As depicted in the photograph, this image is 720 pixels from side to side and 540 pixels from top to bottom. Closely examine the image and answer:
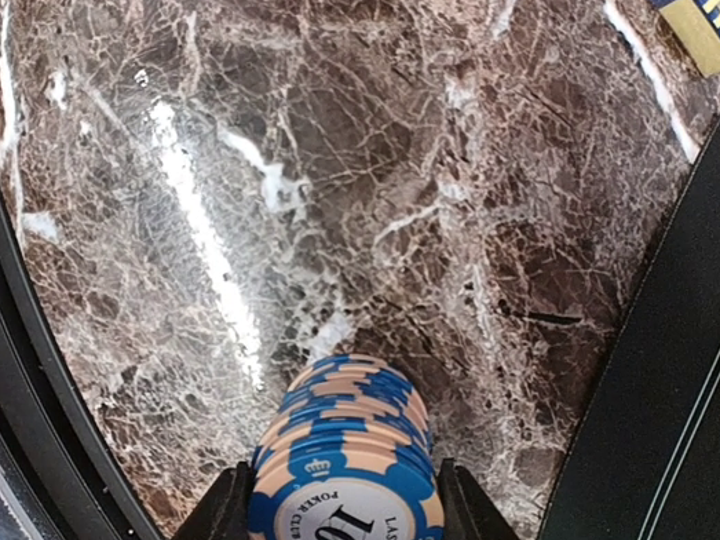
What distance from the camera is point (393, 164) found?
4.65 inches

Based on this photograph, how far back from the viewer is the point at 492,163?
0.118 metres

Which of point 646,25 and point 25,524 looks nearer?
point 646,25

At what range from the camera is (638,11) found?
4.35 inches

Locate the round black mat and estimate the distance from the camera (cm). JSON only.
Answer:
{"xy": [658, 471], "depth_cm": 13.4}

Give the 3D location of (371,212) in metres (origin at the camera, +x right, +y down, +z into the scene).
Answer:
(0.003, -0.015, 0.120)

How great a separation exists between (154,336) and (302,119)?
7.3 cm

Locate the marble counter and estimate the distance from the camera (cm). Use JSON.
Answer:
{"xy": [260, 167], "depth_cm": 11.8}

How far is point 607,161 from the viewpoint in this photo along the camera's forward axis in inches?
4.66

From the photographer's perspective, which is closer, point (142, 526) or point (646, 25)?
point (646, 25)

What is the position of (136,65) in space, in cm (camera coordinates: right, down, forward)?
(-6.2, -5.6, 11.2)

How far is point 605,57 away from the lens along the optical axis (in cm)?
11.3

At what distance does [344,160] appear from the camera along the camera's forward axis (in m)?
0.118

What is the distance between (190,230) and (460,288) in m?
0.074

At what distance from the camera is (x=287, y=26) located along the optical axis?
4.38 inches

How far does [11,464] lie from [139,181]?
0.396 feet

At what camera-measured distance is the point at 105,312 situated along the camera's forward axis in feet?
0.406

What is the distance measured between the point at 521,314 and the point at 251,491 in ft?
0.274
